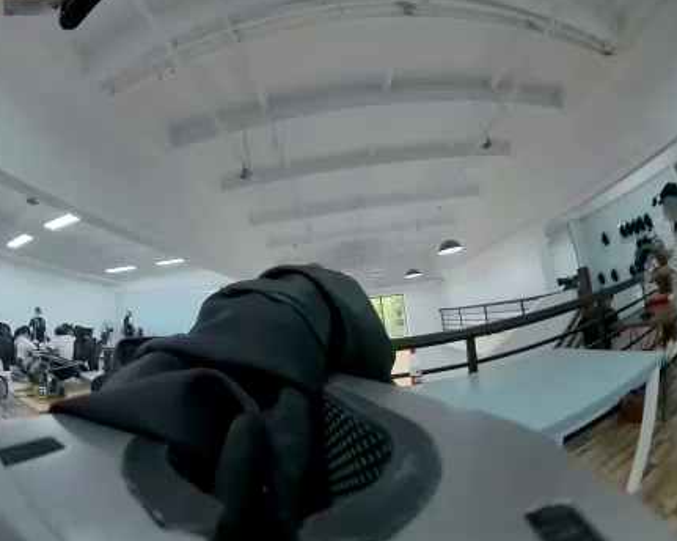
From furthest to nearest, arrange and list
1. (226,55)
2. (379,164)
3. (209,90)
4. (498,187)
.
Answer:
(498,187) > (379,164) > (209,90) > (226,55)

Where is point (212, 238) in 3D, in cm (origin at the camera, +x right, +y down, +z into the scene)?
(-215.7, -54.4, 368.5)

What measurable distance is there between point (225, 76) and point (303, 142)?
5.183ft

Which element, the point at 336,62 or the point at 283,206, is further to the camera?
the point at 283,206

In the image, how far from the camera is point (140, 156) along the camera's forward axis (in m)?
1.880

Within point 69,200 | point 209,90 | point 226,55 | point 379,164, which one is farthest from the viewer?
point 379,164

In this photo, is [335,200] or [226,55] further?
[335,200]

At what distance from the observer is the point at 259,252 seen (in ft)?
20.372

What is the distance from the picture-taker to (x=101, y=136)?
1.298m

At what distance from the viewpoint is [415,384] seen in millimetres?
1251

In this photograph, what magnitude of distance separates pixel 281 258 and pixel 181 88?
5374mm

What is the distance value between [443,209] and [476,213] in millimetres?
849

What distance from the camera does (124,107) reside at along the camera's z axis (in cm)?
154.4

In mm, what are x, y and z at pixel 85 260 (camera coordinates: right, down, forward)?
(-6482, -139, 4033)

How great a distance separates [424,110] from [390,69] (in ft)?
3.388

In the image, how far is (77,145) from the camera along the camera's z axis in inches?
42.19

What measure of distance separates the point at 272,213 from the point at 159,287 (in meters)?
4.332

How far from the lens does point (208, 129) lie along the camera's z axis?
92.97 inches

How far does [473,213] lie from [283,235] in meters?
5.059

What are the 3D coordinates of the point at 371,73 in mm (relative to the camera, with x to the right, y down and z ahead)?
(462, -2160, 2177)

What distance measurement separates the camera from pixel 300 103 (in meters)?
2.383

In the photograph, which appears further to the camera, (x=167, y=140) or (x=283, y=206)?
(x=283, y=206)

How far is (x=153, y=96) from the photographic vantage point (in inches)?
64.65
